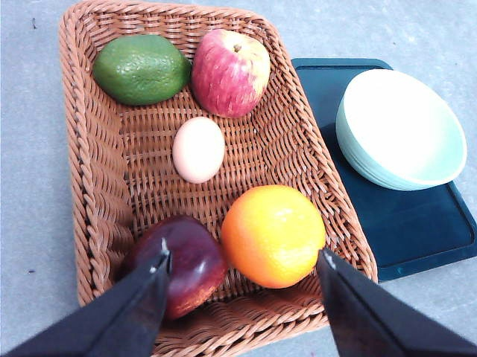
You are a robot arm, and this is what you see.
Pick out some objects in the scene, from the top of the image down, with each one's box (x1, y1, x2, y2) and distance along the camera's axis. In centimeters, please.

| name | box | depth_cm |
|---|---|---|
| brown wicker basket | [60, 0, 376, 356] | 27.9 |
| red apple | [192, 29, 271, 118] | 28.4 |
| green lime | [92, 35, 191, 105] | 27.7 |
| dark teal tray | [292, 59, 477, 280] | 35.1 |
| light green bowl | [336, 69, 467, 190] | 39.9 |
| beige egg | [172, 117, 225, 184] | 27.2 |
| orange fruit | [221, 185, 325, 288] | 23.2 |
| red apple | [119, 216, 227, 320] | 21.1 |

